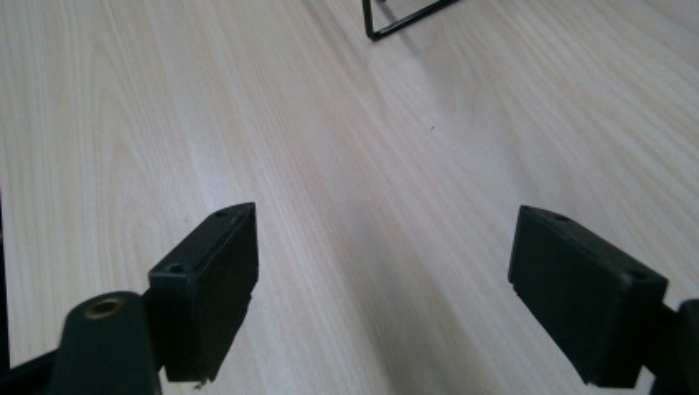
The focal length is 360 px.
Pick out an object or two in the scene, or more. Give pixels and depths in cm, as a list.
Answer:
- rack (399, 25): 19.8 cm

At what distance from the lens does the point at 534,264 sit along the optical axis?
0.284 ft

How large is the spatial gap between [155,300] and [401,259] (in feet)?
0.359

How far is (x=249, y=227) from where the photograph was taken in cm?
9.0

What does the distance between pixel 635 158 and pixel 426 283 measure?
0.349 feet

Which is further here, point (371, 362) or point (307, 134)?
point (307, 134)

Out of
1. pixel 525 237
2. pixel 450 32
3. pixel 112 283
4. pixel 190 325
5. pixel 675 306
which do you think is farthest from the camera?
pixel 450 32

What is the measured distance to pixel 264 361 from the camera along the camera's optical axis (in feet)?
0.492

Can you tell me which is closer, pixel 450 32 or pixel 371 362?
pixel 371 362

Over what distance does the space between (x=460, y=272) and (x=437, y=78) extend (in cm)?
9.9

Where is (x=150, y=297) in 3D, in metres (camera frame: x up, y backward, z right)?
(-0.018, -0.064, -0.036)

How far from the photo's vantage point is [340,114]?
18.6cm

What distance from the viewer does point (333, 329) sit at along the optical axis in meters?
0.150

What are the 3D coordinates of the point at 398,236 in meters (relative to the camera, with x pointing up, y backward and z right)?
(-0.017, -0.160, 0.022)

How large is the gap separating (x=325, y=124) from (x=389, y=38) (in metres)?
0.062

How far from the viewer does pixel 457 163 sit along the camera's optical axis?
6.60 inches

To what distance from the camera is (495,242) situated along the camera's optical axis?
15.3 cm

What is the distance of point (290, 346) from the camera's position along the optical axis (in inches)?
5.92
